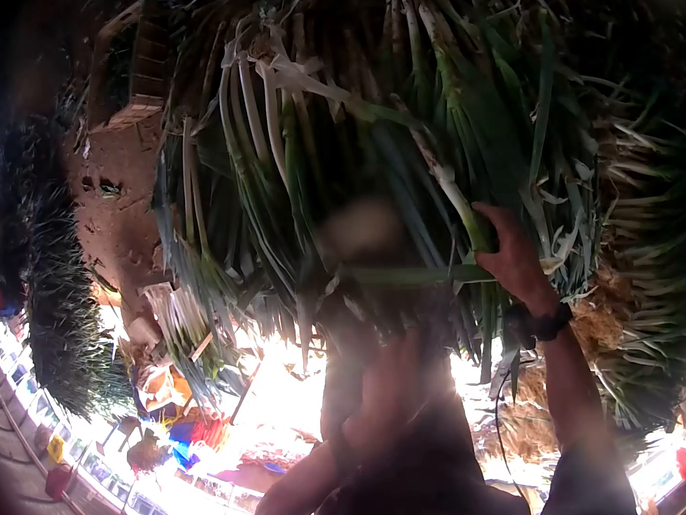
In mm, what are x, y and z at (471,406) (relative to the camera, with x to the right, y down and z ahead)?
(756, 924, 1451)

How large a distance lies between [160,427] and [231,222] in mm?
2067

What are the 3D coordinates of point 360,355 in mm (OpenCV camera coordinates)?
(34, 215, 603)

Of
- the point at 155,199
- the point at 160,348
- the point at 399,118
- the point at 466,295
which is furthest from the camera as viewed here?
the point at 160,348

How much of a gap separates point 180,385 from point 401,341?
1884 millimetres

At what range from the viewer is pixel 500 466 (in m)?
1.308

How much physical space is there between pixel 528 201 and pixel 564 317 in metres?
0.243

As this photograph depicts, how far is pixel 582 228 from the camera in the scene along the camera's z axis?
0.472m

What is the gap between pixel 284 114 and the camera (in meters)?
0.481

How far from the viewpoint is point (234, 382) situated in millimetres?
1201

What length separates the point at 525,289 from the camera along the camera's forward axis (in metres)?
0.319

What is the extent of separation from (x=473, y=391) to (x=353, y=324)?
1.264 metres

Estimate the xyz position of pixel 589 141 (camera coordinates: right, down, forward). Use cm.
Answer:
(53.2, -26.0, 41.7)

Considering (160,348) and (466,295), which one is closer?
(466,295)

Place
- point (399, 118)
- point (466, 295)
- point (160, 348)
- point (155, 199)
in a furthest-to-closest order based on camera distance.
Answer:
point (160, 348) → point (155, 199) → point (466, 295) → point (399, 118)

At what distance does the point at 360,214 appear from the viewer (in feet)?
1.700

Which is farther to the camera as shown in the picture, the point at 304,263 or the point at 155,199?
the point at 155,199

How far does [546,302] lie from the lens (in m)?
0.295

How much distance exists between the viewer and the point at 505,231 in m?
0.343

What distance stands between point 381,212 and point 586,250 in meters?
0.515

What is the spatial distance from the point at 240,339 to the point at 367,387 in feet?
4.264

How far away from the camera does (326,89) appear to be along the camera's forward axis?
46.4cm

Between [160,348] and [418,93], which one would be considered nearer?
[418,93]
